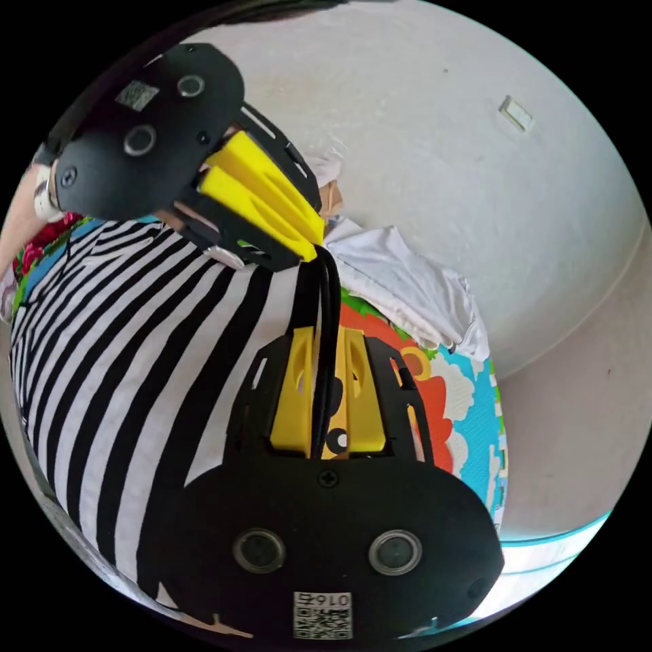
What's the additional depth of the point at column 379, row 290 compared with the point at column 386, row 439, in cm?
Answer: 29.8
Depth reading at the point at column 284, row 428, in cm?
Answer: 6.3
Straight-line distance, the point at column 386, row 439 to the point at column 318, row 158, in cm?
Answer: 69.4
How much distance separates the camera from the point at column 492, row 295, in cm?
Answer: 70.1
